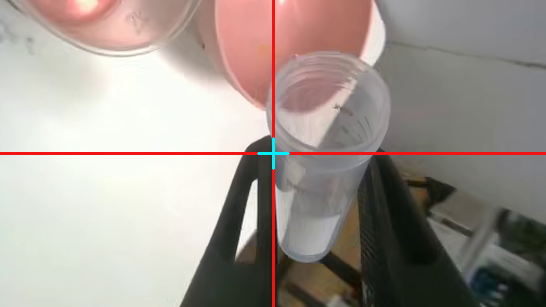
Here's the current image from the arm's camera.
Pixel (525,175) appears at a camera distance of forty-eight centimetres.
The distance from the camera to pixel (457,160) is fifty-eight centimetres.
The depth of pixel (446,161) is sixty-two centimetres.
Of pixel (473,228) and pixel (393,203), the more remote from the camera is pixel (473,228).
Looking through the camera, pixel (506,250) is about two hundred thirty-seven centimetres away.
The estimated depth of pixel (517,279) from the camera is two hundred twenty-three centimetres.
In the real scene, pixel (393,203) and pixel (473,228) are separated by two hundred forty-four centimetres, point to point.
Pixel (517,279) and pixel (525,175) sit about two hundred thirty centimetres from each other.
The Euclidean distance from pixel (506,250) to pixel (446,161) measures two hundred thirty centimetres.
